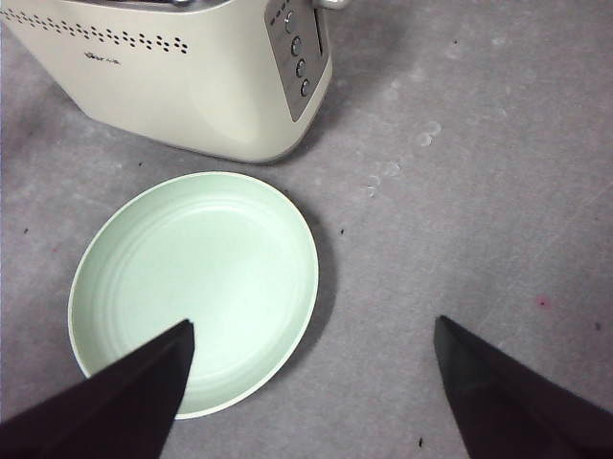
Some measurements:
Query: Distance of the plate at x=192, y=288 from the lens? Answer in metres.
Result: Approx. 0.36 metres.
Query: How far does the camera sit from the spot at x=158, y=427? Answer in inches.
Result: Approx. 4 inches.
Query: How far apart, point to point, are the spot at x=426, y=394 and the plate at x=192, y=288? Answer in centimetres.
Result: Approx. 20 centimetres.
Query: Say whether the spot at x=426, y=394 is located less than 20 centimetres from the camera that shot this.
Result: No.
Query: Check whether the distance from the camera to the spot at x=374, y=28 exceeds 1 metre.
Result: No.
